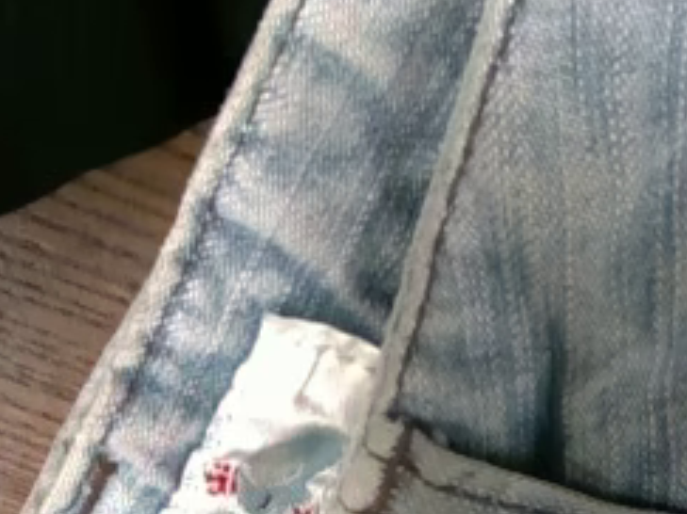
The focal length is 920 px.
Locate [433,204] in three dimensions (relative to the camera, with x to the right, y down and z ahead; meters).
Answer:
(0.009, -0.005, 0.089)

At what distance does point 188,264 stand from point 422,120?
26mm

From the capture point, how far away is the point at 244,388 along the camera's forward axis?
9.2 cm

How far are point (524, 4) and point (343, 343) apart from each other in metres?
0.04

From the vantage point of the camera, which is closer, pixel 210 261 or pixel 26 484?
pixel 210 261

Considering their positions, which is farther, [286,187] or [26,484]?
[26,484]

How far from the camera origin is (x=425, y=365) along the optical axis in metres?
0.09

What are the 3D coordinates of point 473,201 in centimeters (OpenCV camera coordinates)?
(1.2, -0.5, 8.9)

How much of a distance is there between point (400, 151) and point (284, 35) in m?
0.01

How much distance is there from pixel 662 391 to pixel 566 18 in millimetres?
39

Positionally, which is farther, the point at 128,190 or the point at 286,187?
the point at 128,190

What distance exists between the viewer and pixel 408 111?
0.09 metres

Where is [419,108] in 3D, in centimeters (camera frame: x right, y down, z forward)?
(0.7, -1.4, 8.9)

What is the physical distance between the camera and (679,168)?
9.2 cm

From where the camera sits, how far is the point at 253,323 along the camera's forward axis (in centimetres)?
9.0

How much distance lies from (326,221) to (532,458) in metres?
0.03

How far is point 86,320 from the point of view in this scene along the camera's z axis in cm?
12.4

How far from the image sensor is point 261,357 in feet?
0.30

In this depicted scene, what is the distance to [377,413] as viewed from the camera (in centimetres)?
9.0

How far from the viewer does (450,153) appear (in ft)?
0.29
